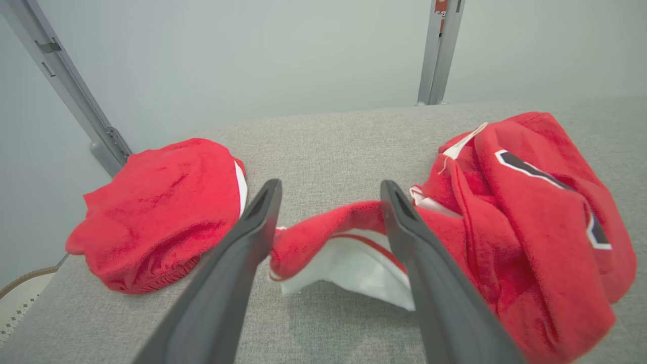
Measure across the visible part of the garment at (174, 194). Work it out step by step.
Real size ≈ 16.4 cm
Edge pixels: (96, 275), (222, 146)
Size in the image = √((222 − 96)² + (275 − 146)²) = 180 px
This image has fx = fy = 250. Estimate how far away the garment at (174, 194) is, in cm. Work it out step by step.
Distance = focal length × real size ÷ size in the image = 250 × 16.4 ÷ 180 = 22.8 cm
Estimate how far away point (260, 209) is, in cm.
8.8
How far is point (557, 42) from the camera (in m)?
0.60
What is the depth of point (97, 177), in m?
0.66
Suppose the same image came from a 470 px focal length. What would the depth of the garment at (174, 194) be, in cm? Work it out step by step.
Distance = focal length × real size ÷ size in the image = 470 × 16.4 ÷ 180 = 42.8 cm
